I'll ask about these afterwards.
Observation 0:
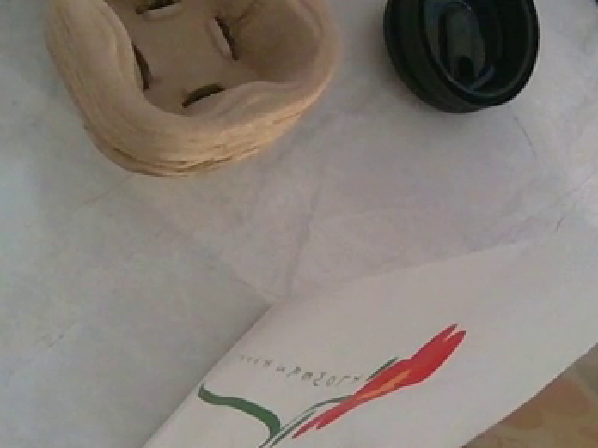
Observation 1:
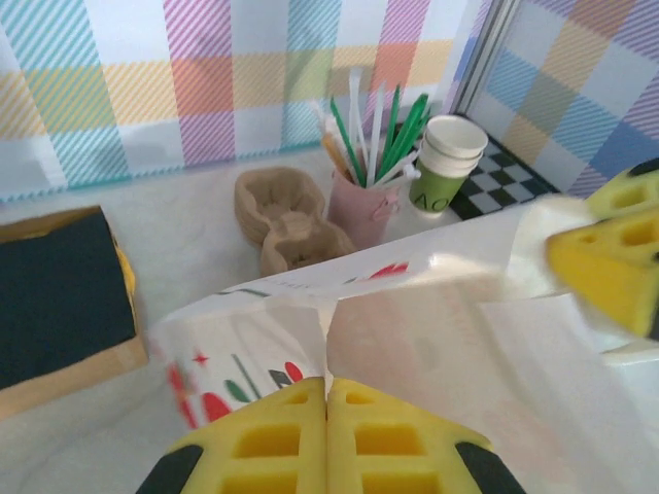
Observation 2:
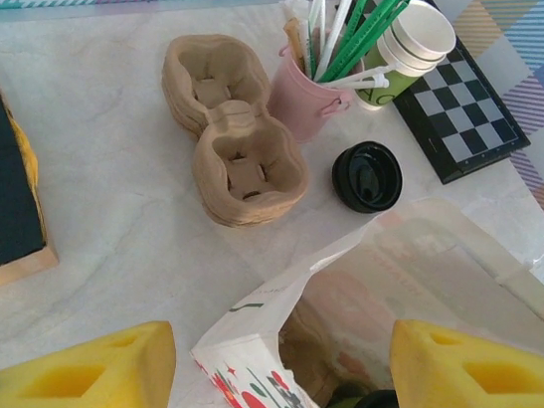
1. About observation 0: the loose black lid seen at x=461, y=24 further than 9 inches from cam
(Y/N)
Y
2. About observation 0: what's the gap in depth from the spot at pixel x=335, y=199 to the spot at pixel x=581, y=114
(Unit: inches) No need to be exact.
By about 3 inches.
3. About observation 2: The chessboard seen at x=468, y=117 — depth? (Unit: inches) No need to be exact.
Close to 24 inches.
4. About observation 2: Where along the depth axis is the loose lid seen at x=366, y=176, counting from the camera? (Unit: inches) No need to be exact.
Depth: 20 inches.
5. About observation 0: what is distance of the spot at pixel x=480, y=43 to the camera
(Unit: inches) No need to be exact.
Maybe 16 inches.
